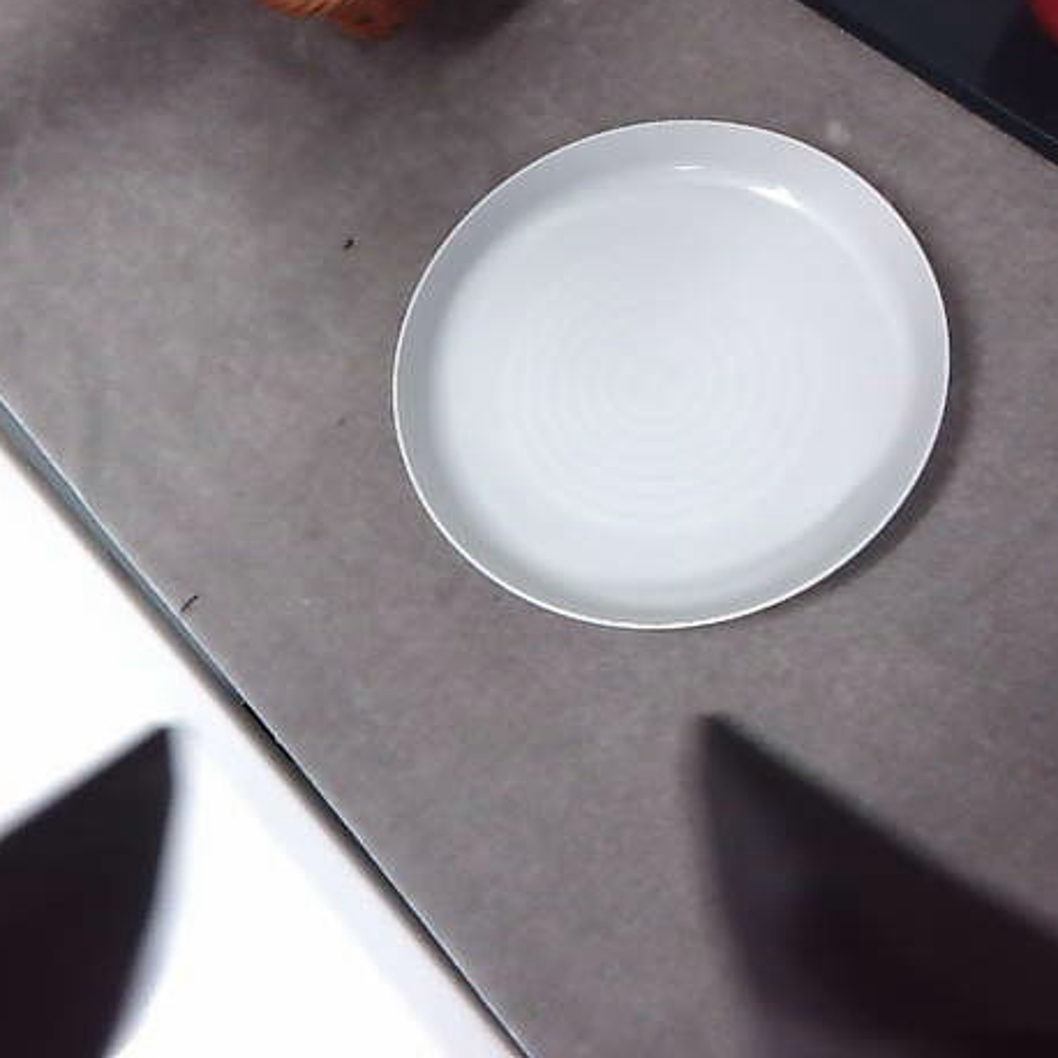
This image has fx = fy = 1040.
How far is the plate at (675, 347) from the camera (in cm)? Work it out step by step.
Real size ≈ 18.5 cm
Edge pixels: (396, 374), (948, 374)
Apparent size = 948 - 396 = 552 px
Depth = focal length × real size / apparent size = 1040 × 18.5 / 552 = 34.9 cm
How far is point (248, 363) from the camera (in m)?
0.426
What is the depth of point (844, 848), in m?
0.089
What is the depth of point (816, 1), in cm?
39.0
